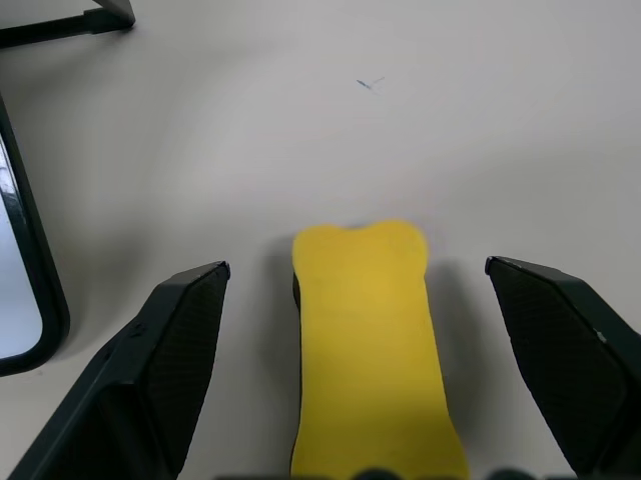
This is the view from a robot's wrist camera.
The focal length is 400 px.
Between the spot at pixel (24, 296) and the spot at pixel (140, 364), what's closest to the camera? the spot at pixel (140, 364)
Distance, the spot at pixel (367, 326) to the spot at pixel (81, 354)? approx. 7.8 centimetres
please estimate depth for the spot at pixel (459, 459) approx. 8.0 centimetres
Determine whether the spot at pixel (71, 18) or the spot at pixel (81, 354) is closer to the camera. the spot at pixel (81, 354)
